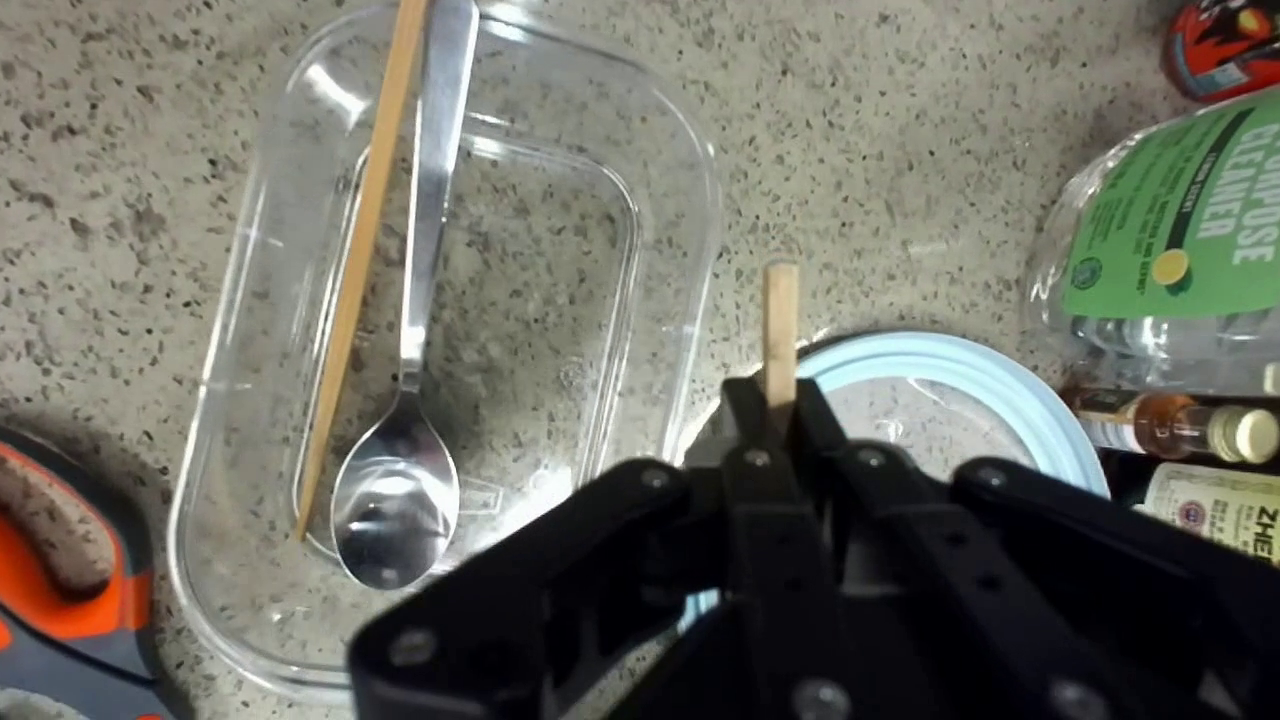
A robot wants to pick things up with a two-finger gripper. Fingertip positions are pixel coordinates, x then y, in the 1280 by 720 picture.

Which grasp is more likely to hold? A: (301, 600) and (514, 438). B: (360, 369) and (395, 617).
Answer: A

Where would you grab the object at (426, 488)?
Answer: [[305, 559], [486, 436]]

